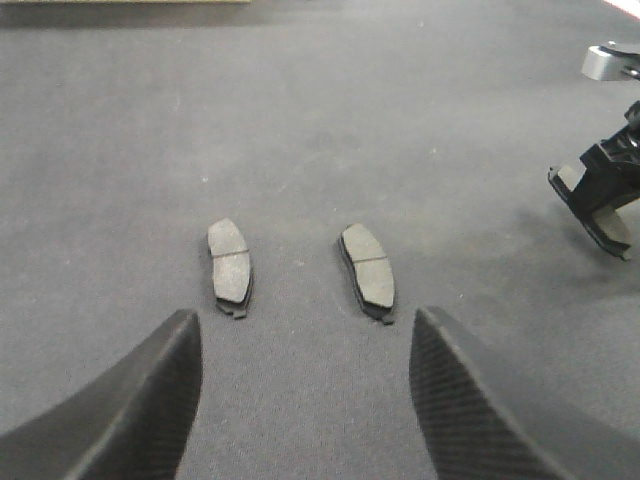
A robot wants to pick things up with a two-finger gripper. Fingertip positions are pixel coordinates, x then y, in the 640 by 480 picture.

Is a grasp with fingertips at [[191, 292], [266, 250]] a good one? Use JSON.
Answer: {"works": true}

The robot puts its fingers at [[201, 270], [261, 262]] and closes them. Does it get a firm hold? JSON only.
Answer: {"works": true}

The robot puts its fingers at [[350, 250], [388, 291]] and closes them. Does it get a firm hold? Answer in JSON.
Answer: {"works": false, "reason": "too_narrow"}

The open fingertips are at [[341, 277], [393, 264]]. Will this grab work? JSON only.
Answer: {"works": true}

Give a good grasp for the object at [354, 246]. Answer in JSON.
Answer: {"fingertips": [[338, 273], [398, 266]]}

